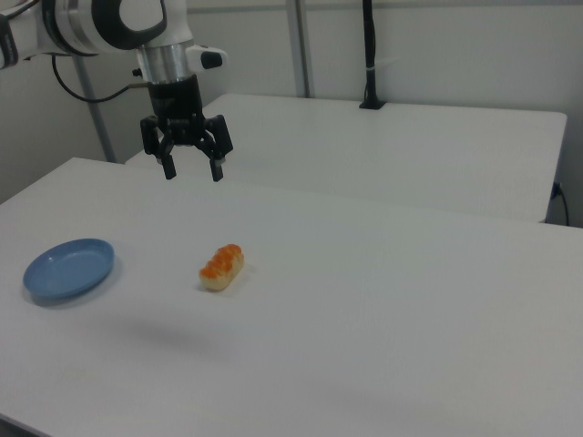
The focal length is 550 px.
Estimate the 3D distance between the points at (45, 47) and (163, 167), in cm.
25.3
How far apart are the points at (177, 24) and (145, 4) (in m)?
0.076
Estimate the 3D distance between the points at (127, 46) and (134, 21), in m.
0.034
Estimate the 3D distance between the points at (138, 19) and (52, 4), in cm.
11.5
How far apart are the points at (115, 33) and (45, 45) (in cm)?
12.0
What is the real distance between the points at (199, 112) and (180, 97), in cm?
3.9
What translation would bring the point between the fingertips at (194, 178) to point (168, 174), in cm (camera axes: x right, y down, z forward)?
-4.4, -0.8, 0.4
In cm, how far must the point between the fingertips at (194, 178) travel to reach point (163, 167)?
5.4
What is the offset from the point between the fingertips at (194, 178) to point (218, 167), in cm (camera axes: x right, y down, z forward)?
4.4, -1.6, -3.8
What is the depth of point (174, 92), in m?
0.811
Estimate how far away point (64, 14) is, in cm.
70.0
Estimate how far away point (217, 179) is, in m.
0.880
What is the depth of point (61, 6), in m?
0.701
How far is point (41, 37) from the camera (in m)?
0.733
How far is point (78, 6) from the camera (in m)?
0.684
